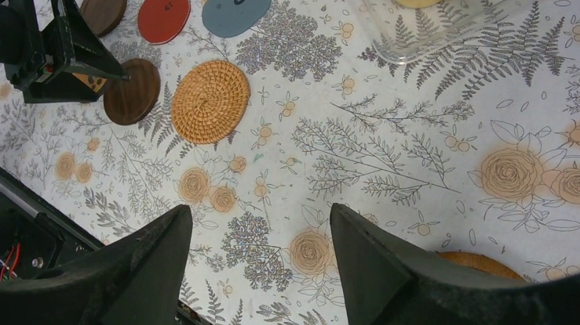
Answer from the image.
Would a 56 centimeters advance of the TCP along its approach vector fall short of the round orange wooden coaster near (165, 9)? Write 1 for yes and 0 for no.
0
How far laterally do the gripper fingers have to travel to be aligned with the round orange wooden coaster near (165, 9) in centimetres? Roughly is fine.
Left by 13 centimeters
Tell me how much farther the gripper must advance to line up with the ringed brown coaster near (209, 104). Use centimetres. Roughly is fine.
~22 centimeters
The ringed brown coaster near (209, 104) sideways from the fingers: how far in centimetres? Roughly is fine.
Left by 6 centimeters
